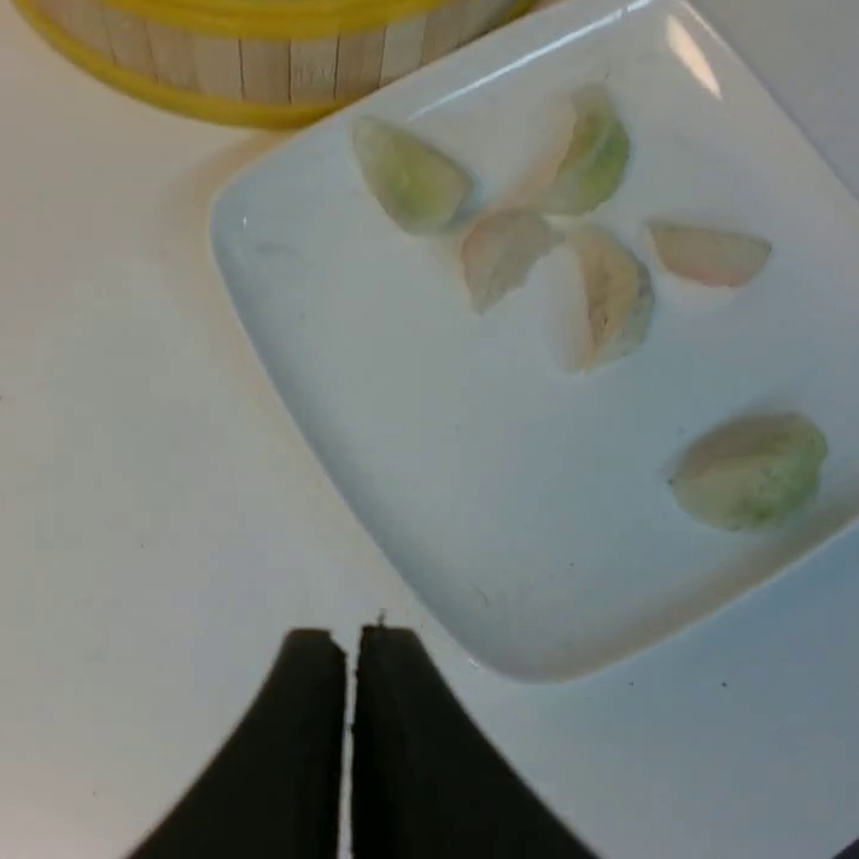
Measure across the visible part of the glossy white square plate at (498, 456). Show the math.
Physical size ≈ 23.7 cm
Opposite edges: (422, 71), (762, 581)
Size in the image = √((762 - 422)² + (581 - 71)²) = 613 px
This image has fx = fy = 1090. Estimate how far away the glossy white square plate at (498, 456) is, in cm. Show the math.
Depth = focal length × physical size / size in the image = 1090 × 23.7 / 613 = 42.1 cm
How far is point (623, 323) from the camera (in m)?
0.413
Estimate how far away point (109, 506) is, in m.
0.397
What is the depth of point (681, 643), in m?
0.396
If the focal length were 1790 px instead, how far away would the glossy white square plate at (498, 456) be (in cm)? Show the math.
Depth = focal length × physical size / size in the image = 1790 × 23.7 / 613 = 69.2 cm
